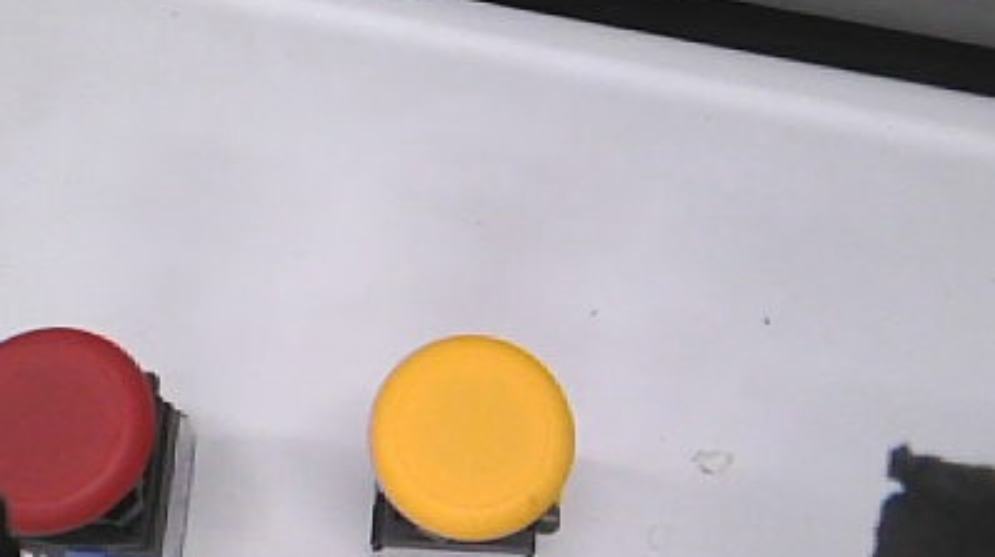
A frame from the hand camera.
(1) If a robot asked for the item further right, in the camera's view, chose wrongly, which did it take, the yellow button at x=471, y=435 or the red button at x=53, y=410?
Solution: the red button
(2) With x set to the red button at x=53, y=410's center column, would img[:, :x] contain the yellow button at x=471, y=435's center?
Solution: no
